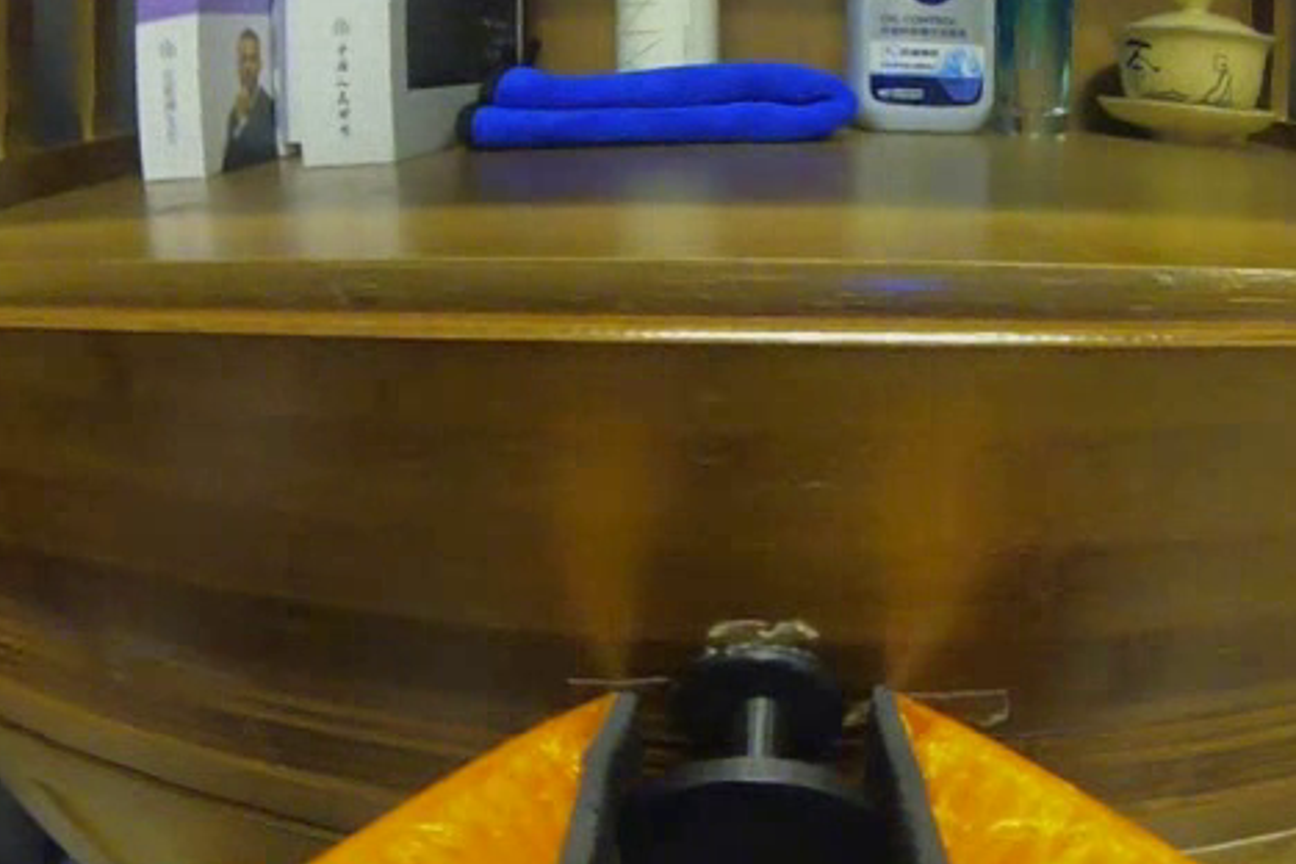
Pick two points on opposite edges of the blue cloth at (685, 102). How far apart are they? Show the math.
Physical span ≈ 13.2 cm
Endpoints: (474, 108), (850, 99)
Span in the image = √((850 − 474)² + (108 − 99)²) = 376 px
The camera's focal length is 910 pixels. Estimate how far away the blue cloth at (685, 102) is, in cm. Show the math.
Distance from the camera = focal length × physical span ÷ span in the image = 910 × 13.2 ÷ 376 = 31.9 cm
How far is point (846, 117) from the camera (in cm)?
30.7
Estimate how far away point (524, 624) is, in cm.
13.9
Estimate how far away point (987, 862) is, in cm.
8.8
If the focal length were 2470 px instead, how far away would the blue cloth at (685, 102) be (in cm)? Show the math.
Distance from the camera = focal length × physical span ÷ span in the image = 2470 × 13.2 ÷ 376 = 86.7 cm
